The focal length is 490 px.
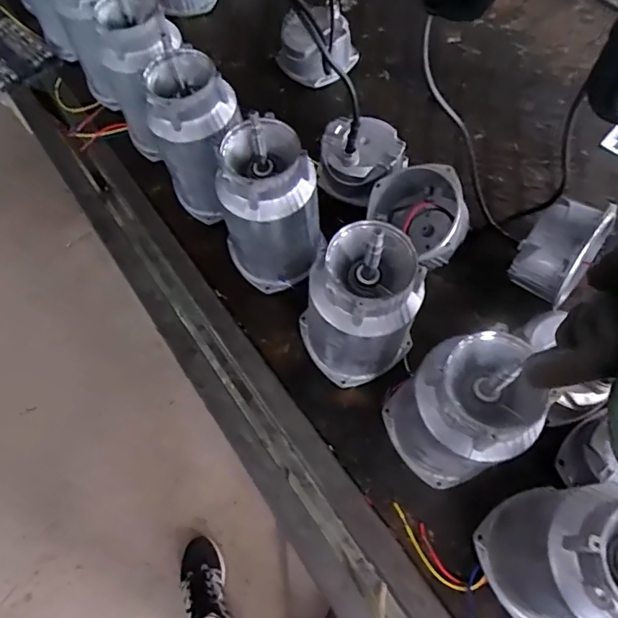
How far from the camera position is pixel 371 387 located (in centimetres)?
63.8

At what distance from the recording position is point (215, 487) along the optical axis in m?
1.389

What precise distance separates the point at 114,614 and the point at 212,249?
1.116 m

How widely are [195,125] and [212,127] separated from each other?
21mm

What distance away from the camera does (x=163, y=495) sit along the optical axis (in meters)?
1.387

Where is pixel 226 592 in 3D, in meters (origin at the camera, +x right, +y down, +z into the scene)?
(-0.208, 0.715, 1.233)

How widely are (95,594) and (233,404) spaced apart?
3.411 feet

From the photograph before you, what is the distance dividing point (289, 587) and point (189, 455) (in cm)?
45.4

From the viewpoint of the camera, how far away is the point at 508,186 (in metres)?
0.771

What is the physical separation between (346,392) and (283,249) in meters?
0.203

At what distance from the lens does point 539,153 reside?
0.797 meters

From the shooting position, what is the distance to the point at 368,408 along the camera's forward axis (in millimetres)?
631

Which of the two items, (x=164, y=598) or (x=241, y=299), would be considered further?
(x=164, y=598)

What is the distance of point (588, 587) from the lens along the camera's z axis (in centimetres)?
37.4

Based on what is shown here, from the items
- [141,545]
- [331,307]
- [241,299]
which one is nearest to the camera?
[331,307]

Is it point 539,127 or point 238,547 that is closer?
point 539,127

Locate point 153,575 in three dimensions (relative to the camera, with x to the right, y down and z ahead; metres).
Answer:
(-0.421, 0.719, 1.321)

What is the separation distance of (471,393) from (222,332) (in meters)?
0.363

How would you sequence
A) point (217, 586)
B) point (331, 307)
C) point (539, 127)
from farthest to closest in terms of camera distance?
1. point (217, 586)
2. point (539, 127)
3. point (331, 307)

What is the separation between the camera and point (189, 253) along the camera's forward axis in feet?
2.425

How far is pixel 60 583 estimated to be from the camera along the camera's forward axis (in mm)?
1320

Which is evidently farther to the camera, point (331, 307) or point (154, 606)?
point (154, 606)

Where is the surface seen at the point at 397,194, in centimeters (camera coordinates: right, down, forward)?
(12.9, -16.7, 71.2)
